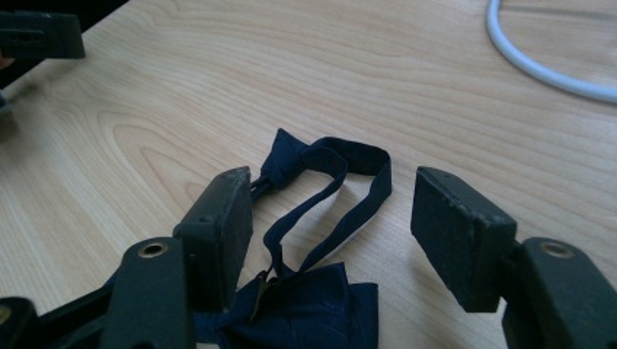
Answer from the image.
Need to know how much deeper point <499, 128> is than the bow seen at <306, 311>.
A) 35.4 centimetres
B) 4.5 centimetres
C) 17.8 centimetres
D) 9.0 centimetres
B
From the camera's point of view, how much farther is point <120, 41> than point <530, 172>?
A) 27.3 centimetres
B) 16.3 centimetres
B
Work out how far the bow seen at <306, 311> is from point <502, 119>.
A) 7.1 centimetres
B) 11.9 centimetres
B
